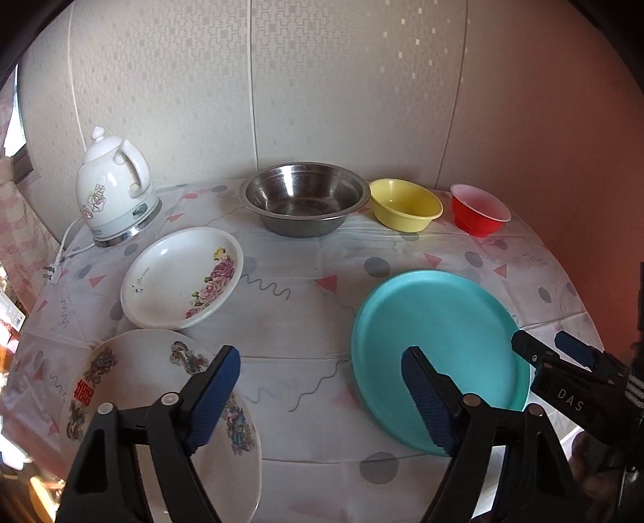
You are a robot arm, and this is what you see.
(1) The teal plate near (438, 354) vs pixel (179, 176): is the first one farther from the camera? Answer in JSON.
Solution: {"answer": false}
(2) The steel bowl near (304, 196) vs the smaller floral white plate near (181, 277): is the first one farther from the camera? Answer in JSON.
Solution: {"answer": true}
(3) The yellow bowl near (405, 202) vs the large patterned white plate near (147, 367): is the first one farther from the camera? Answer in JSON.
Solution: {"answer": true}
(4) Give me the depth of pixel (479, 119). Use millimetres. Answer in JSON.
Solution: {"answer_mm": 367}
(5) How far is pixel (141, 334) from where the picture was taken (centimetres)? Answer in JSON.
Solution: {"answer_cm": 17}
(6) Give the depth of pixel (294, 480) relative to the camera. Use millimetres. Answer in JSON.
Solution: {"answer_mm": 136}
